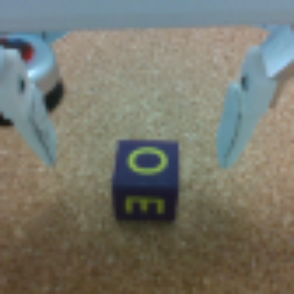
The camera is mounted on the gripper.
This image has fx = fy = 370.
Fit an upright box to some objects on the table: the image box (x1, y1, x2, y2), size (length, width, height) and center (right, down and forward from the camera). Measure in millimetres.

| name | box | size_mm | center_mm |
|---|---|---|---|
| dark purple letter cube | [112, 140, 178, 220] | [35, 34, 35] | [0, 21, 215] |

